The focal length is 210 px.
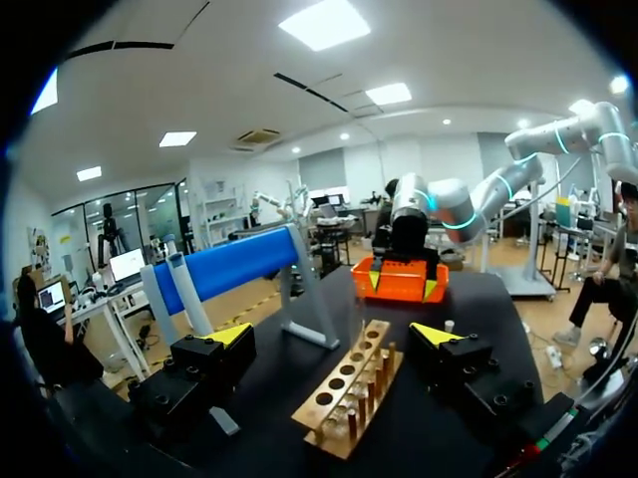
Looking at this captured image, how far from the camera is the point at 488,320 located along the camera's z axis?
0.401m

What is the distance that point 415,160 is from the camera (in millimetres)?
4588

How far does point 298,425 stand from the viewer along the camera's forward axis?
241mm

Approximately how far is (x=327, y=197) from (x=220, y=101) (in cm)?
424.1

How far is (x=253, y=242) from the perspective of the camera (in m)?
0.341

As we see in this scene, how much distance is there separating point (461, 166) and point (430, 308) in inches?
201.47

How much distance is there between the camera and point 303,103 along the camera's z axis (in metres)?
2.637

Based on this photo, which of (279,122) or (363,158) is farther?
(363,158)

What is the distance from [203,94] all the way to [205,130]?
122.7cm

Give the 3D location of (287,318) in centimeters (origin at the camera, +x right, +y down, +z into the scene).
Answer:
(-10.6, 17.4, 51.0)

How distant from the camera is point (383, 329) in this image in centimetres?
34.6

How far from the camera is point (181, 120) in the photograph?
208.1 centimetres

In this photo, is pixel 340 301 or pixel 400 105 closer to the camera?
pixel 340 301

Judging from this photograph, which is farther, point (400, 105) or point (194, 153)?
point (194, 153)

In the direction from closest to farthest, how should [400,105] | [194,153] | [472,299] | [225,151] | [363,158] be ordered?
[472,299], [400,105], [194,153], [225,151], [363,158]

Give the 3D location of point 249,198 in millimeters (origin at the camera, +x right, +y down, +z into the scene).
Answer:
(-2056, -1311, 5093)

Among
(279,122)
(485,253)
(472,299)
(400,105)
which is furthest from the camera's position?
(279,122)

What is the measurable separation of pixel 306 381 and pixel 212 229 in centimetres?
470.9

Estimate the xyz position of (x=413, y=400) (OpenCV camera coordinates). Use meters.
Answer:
(0.136, 0.246, 0.259)

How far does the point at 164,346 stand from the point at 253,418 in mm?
2095

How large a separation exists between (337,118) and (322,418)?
421.4 centimetres

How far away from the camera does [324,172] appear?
603.4 centimetres

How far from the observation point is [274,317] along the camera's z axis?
588 millimetres
